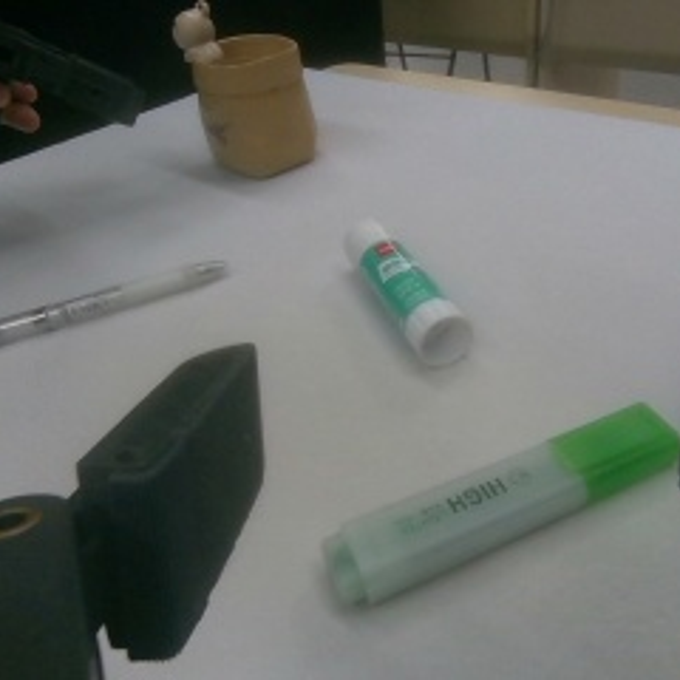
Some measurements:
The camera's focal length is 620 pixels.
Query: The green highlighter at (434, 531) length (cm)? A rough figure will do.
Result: 12 cm
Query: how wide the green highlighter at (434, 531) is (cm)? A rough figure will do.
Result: 2 cm
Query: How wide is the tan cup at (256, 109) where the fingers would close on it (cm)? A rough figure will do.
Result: 7 cm
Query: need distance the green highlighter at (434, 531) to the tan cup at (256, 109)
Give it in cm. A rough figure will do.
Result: 32 cm
